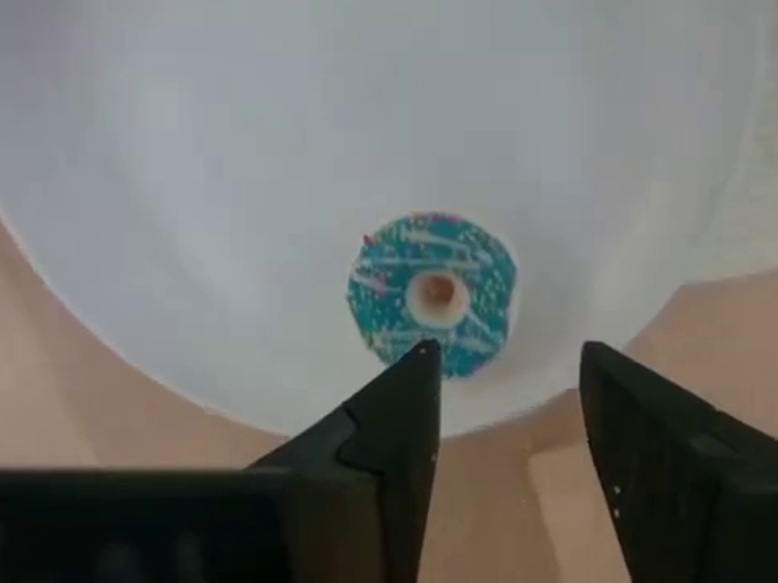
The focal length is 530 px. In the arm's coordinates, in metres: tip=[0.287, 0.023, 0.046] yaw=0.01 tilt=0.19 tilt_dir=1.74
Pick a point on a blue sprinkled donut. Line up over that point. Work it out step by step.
Blue sprinkled donut: pixel (433, 277)
Where the gripper would land: (505, 339)
Gap right in the image ≈ -0.019 m
Gap up in the image ≈ 0.016 m
Image right, in the arm's axes = (cos(yaw), sin(yaw)) = (cos(0.01), sin(0.01)) = (1.000, 0.010)
Image up, in the arm's axes = (-sin(yaw), cos(yaw)) = (-0.010, 1.000)
Move = gap right * image right + gap up * image up = -0.019 * (1.000, 0.010) + 0.016 * (-0.010, 1.000) = (-0.019, 0.016) m
Goal = tip + move = (0.287, 0.023) + (-0.019, 0.016) = (0.268, 0.039) m
Distance to move = sqrt((-0.019)^2 + 0.016^2) = 0.025 m
Lined up before moving (within 0.02 m)? 0.025 >= 0.02, so no
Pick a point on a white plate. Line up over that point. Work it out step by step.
White plate: pixel (206, 136)
Where the gripper would land: (505, 339)
Gap right in the image ≈ -0.085 m
Gap up in the image ≈ 0.054 m
Image right, in the arm's axes = (cos(yaw), sin(yaw)) = (cos(0.01), sin(0.01)) = (1.000, 0.010)
Image up, in the arm's axes = (-sin(yaw), cos(yaw)) = (-0.010, 1.000)
Move = gap right * image right + gap up * image up = -0.085 * (1.000, 0.010) + 0.054 * (-0.010, 1.000) = (-0.086, 0.053) m
Goal = tip + move = (0.287, 0.023) + (-0.086, 0.053) = (0.201, 0.076) m
Distance to move = sqrt((-0.086)^2 + 0.053^2) = 0.101 m
Lined up before moving (within 0.02 m)? 0.101 >= 0.02, so no
